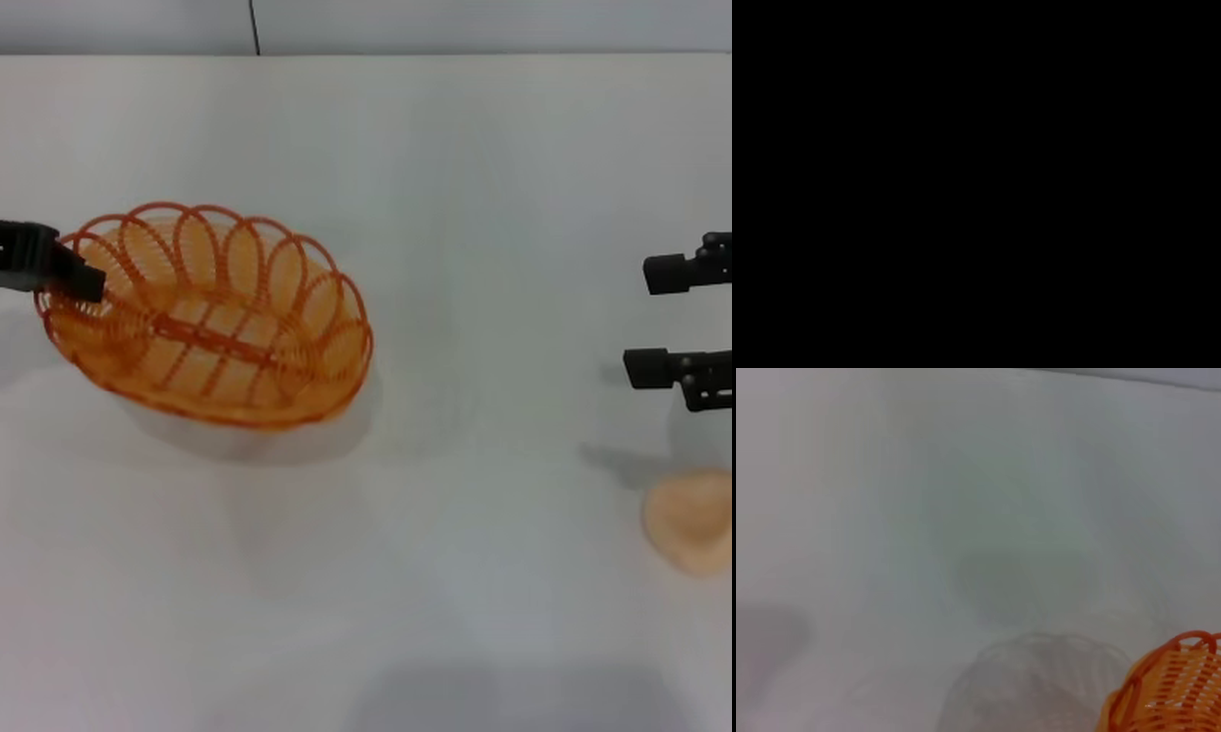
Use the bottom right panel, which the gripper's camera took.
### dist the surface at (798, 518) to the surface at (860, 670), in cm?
about 9.2 cm

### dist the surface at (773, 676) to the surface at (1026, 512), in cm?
about 20.2 cm

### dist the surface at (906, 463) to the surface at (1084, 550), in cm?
about 14.8 cm

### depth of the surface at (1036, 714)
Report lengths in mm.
about 281 mm

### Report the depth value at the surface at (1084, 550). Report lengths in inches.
about 14.1 in

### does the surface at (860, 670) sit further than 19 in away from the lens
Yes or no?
no

